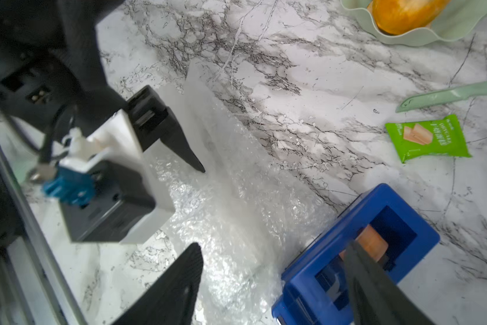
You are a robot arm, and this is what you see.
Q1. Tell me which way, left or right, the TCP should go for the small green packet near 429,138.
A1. right

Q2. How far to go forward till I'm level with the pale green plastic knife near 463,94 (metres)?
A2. 0.215

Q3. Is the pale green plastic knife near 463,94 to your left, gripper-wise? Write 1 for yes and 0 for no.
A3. 0

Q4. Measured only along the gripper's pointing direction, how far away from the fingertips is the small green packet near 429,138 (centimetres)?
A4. 16.1

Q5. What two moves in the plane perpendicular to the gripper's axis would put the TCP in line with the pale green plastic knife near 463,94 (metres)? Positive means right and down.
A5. (0.268, -0.023)

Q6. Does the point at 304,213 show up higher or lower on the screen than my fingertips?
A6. higher

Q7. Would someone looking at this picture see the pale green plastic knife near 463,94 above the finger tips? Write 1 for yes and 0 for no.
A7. 1

